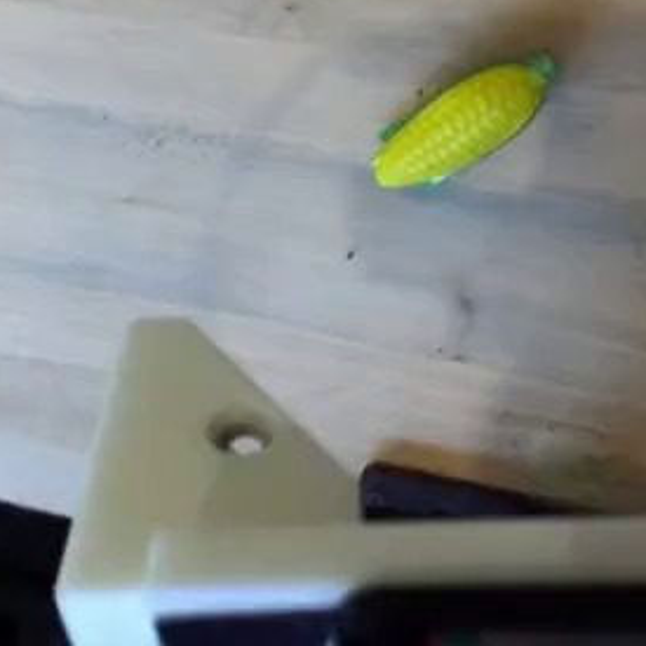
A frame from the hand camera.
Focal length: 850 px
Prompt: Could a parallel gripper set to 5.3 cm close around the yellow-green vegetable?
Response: Yes

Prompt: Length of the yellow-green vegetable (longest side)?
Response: I'd say 9.3 cm.

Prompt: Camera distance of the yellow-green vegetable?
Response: Depth: 36.8 cm.

